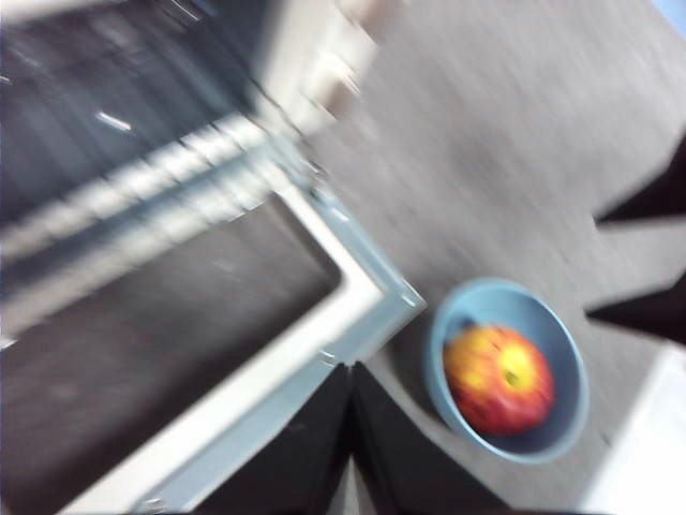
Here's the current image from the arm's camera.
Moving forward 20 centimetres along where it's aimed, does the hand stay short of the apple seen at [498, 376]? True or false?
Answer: False.
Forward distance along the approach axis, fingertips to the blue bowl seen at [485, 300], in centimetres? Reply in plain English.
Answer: The along-axis distance from the fingertips to the blue bowl seen at [485, 300] works out to 23.2 centimetres.
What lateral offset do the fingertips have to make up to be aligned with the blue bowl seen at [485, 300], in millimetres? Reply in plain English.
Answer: The left-right offset of the blue bowl seen at [485, 300] with respect to the end effector is 101 millimetres right.
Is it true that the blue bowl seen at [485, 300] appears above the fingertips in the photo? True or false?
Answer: True.
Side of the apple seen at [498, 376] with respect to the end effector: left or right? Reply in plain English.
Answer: The apple seen at [498, 376] lies to the gripper's right.
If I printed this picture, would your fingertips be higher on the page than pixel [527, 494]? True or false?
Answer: True.
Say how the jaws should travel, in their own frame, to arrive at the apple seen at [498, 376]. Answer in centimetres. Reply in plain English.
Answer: The hand-frame displacement from the fingertips to the apple seen at [498, 376] is 9.6 centimetres right, 11.4 centimetres down and 16.9 centimetres forward.
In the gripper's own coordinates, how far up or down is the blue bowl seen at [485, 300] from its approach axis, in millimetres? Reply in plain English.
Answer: The up/down offset of the blue bowl seen at [485, 300] from the tool axis, in the end effector's frame, is 90 millimetres down.
